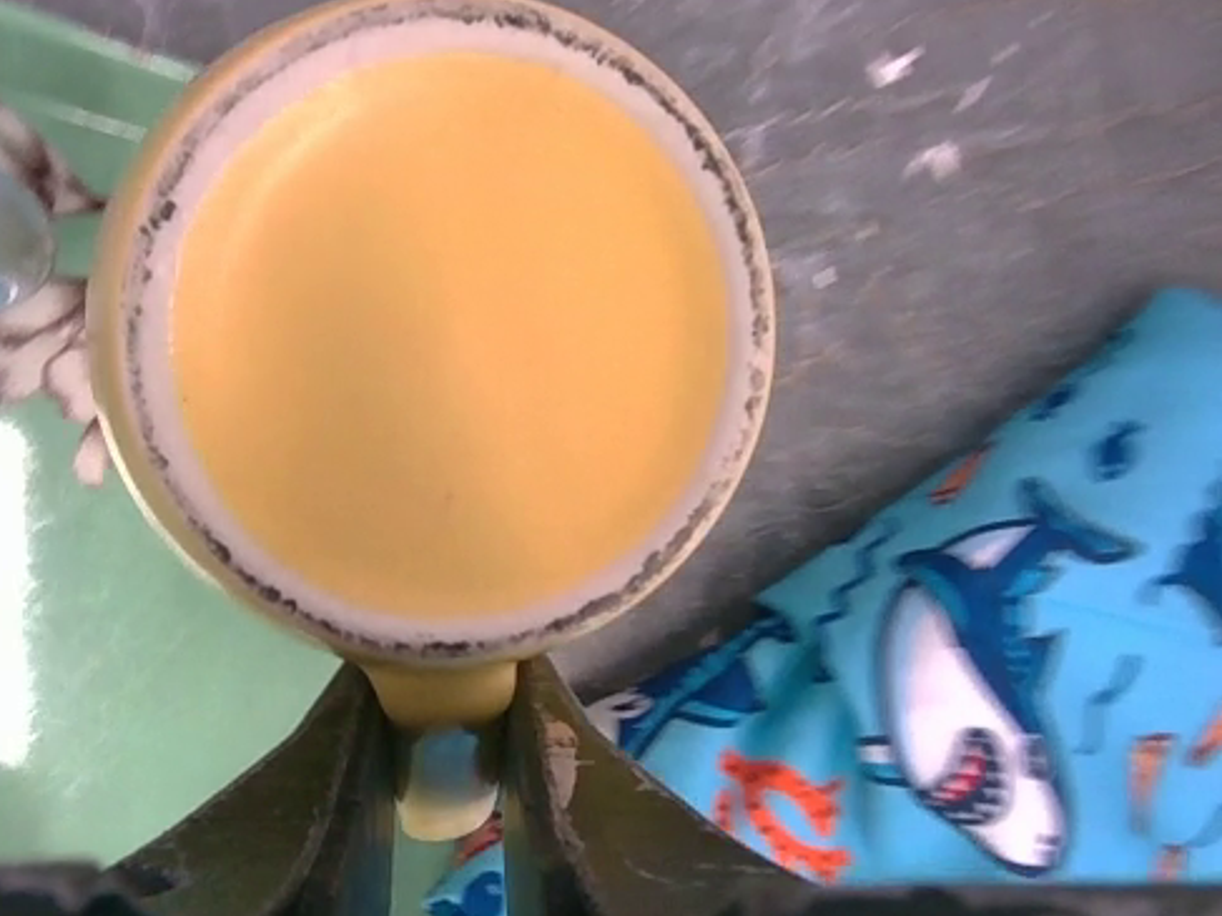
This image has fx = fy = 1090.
(1) how wide would u say the beige mug is
A rough figure will do. Reply in plain English.
Solution: The estimated width of the beige mug is 6 cm.
